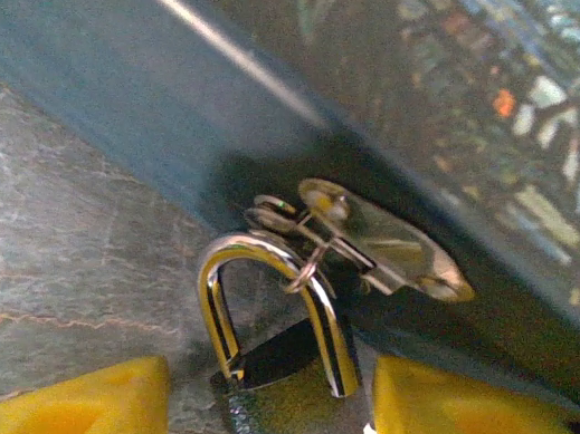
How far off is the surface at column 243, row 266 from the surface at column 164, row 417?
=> The 3D distance between the surface at column 164, row 417 and the surface at column 243, row 266 comes to 3.7 cm.
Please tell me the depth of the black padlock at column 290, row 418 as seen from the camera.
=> Looking through the camera, the black padlock at column 290, row 418 is about 8.6 cm away.
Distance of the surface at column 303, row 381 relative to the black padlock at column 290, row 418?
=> Taking depth into account, the black padlock at column 290, row 418 and the surface at column 303, row 381 are 0.8 cm apart.
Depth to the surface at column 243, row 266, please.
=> The picture puts the surface at column 243, row 266 at a depth of 10.7 cm.
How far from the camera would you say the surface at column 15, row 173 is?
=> From where the picture was taken, the surface at column 15, row 173 is about 9.1 cm away.
